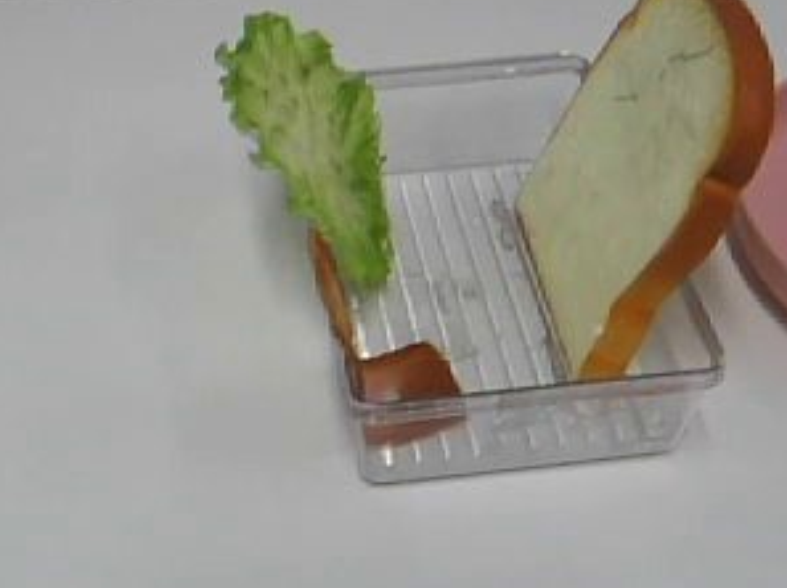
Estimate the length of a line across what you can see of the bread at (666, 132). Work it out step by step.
True span ≈ 13.9 cm
Edges: (553, 327), (742, 2)
Apparent span = sqrt((742 - 553)^2 + (327 - 2)^2) = 376 px
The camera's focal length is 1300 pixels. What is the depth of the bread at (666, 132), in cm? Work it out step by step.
Depth = focal length * true span / apparent span = 1300 * 13.9 / 376 = 48.1 cm
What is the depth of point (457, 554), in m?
0.46
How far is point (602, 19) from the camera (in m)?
0.68
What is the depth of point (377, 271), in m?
0.53
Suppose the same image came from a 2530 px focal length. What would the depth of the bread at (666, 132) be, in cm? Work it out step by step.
Depth = focal length * true span / apparent span = 2530 * 13.9 / 376 = 93.5 cm
